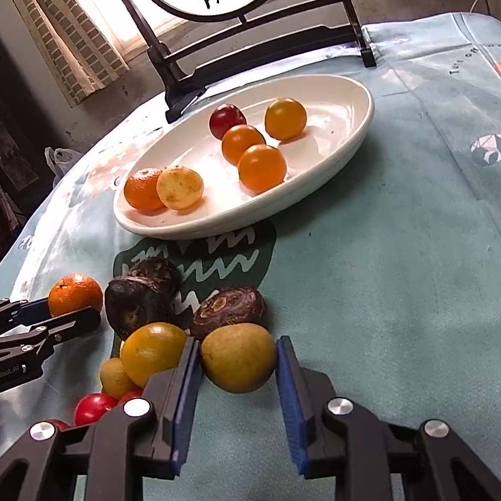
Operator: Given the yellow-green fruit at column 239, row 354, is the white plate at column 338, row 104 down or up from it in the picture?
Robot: up
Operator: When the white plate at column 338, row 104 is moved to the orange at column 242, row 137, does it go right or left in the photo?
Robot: left
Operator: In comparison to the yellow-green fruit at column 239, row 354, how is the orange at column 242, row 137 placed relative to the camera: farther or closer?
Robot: farther
